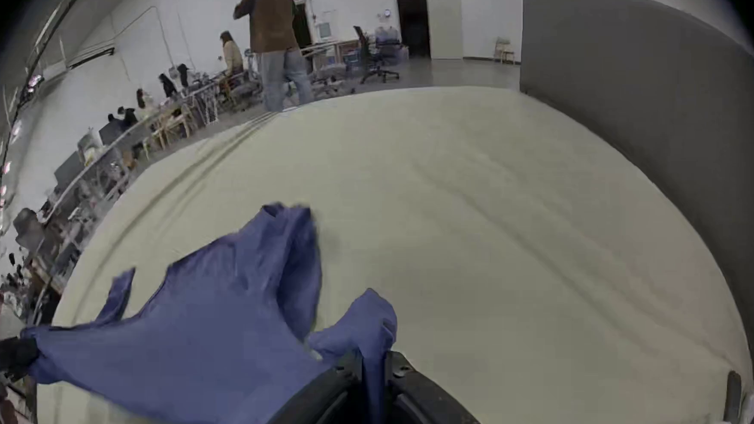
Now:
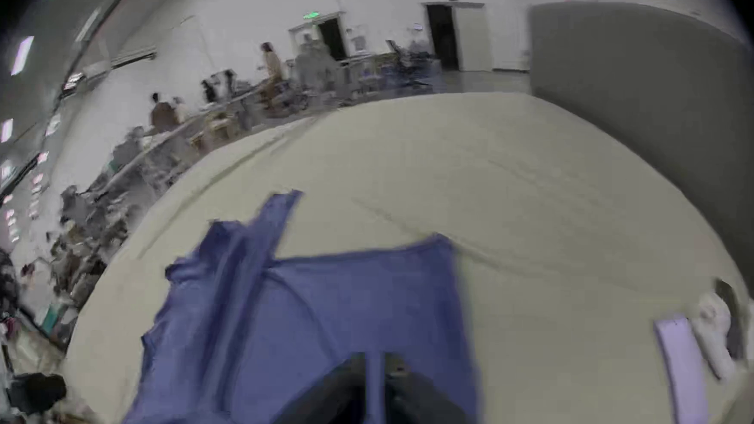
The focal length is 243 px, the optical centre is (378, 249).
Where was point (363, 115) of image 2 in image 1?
[303, 118]
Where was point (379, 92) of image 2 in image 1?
[343, 82]
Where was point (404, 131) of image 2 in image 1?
[345, 149]
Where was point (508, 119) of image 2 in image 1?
[492, 127]
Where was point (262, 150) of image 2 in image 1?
[184, 173]
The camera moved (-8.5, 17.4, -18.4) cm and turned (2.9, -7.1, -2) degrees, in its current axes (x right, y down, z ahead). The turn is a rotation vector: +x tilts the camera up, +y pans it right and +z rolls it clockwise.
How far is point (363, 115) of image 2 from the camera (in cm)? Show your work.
In image 1: (303, 118)
Lens distortion: too large to triangulate
Estimated depth ≈ 99.0 cm
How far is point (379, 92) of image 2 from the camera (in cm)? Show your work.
In image 1: (343, 82)
Lens distortion: too large to triangulate
Estimated depth ≈ 305.1 cm
